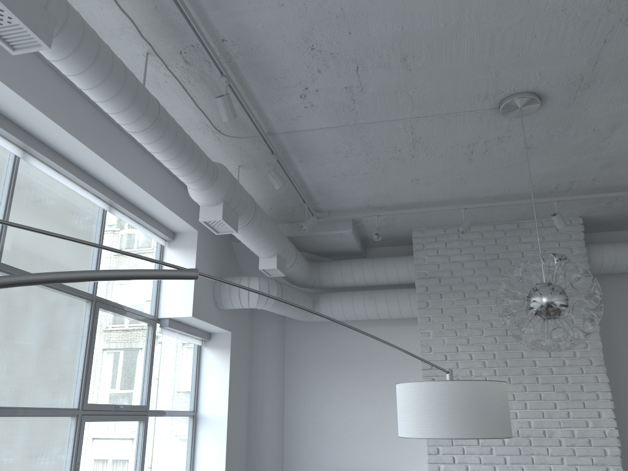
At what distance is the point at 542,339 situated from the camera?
290 centimetres

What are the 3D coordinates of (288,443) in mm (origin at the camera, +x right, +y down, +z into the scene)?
(-276, 2262, 5908)

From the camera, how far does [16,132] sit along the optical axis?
310 cm

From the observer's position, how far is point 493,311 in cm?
530

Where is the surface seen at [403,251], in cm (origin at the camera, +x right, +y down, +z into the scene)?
(103, 18, 629)

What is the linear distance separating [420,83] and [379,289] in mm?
3338

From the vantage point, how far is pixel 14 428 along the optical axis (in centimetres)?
1835

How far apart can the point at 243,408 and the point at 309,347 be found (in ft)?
3.31

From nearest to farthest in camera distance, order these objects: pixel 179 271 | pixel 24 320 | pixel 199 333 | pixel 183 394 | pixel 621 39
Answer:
pixel 179 271 → pixel 621 39 → pixel 199 333 → pixel 24 320 → pixel 183 394

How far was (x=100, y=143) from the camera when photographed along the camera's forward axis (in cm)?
351

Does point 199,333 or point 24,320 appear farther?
point 24,320

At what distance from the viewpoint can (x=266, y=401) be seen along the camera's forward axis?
5872 millimetres

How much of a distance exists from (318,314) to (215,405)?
3.96m

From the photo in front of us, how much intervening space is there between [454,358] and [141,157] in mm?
3391

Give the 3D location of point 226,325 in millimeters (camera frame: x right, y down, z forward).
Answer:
(-867, 891, 5394)

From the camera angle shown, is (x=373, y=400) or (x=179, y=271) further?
(x=373, y=400)

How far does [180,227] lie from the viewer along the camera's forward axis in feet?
15.7

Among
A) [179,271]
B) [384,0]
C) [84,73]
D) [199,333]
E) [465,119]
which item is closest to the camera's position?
[179,271]

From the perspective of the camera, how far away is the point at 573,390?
16.2 ft

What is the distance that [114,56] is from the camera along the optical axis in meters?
2.45

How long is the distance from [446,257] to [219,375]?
257 cm

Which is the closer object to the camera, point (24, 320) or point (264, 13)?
point (264, 13)

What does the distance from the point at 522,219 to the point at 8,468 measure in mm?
19262
